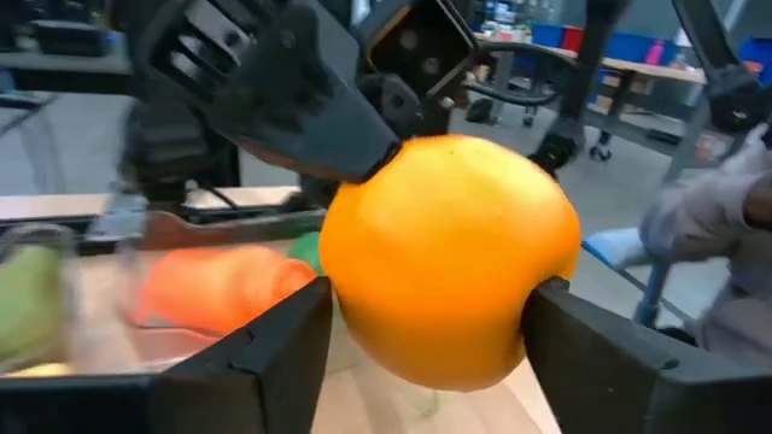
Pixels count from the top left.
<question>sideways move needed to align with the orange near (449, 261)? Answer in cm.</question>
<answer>0.4 centimetres right</answer>
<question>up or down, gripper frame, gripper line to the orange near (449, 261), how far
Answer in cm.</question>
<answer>1.5 centimetres up</answer>
